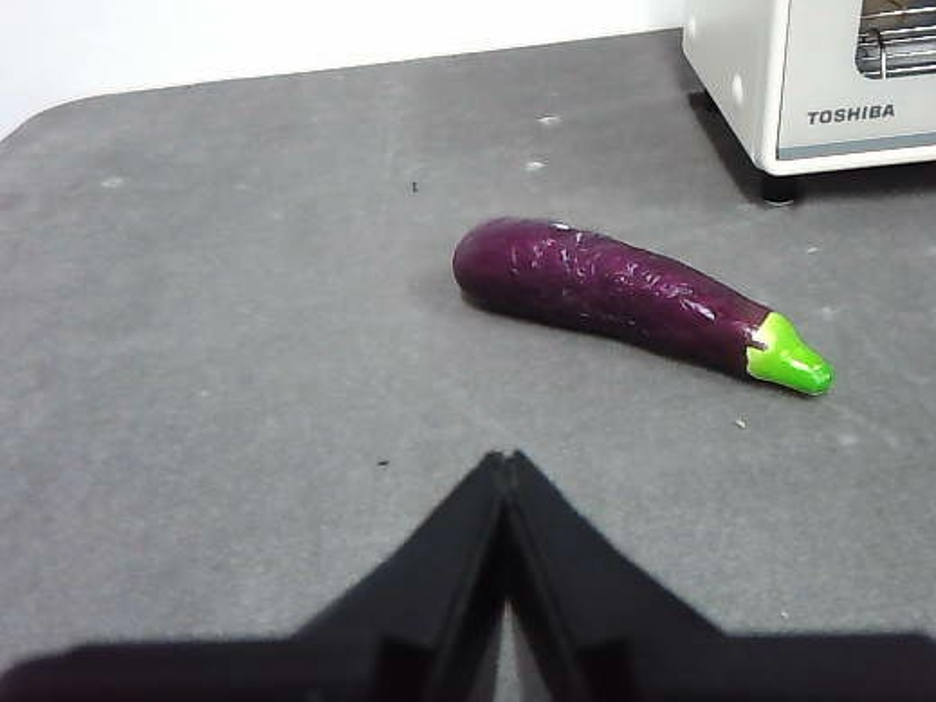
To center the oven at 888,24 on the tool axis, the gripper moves 17 centimeters right and 6 centimeters up.
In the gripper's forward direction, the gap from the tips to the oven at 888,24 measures 29 centimeters.
